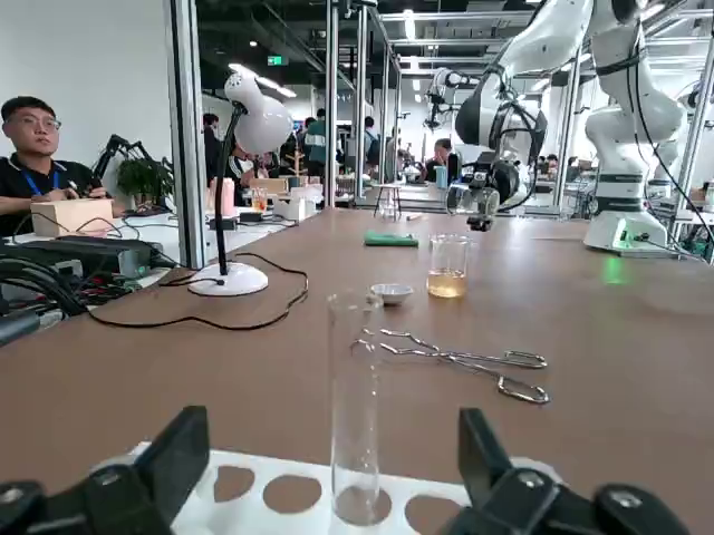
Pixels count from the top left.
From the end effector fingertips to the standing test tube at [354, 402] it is 1.0 cm.
